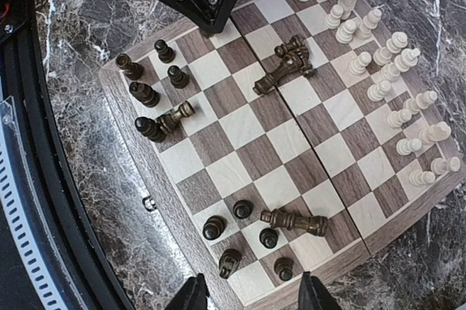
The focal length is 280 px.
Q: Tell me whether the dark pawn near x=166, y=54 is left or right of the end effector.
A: left
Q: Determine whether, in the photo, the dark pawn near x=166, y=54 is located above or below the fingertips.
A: above
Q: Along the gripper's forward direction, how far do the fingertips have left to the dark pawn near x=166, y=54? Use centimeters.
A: about 19 centimeters
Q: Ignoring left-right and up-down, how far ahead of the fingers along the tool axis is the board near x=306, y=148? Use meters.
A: about 0.15 meters
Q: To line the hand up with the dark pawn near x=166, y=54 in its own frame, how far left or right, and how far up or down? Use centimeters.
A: 8 centimeters to the left, 6 centimeters up
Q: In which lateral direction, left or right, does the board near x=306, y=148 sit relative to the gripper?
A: right
